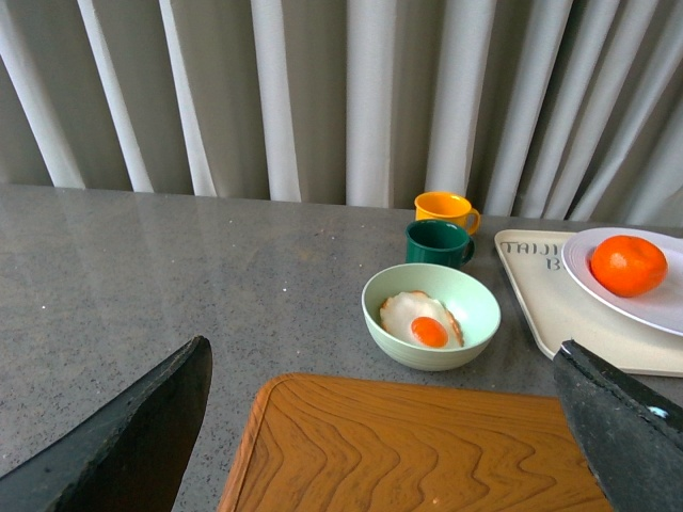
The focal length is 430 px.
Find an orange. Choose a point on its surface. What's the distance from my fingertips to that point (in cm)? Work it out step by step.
Where the fingertips would meet: pixel (378, 352), depth ≈ 10.2 cm
Orange: pixel (630, 266), depth ≈ 46.7 cm
Forward = object depth - fingertip depth = 46.7 - 10.2 = 36.5 cm
Right of the fingertips ≈ 31.1 cm
Down from the fingertips ≈ -1.7 cm
Distance = √(forward² + right² + down²) = √(36.5² + 31.1² + (-1.7)²) = 48.0 cm
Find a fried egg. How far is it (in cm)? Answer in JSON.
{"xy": [413, 317], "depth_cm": 42.2}
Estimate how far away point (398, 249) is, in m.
0.586
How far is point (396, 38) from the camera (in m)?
0.546
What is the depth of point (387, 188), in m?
0.673
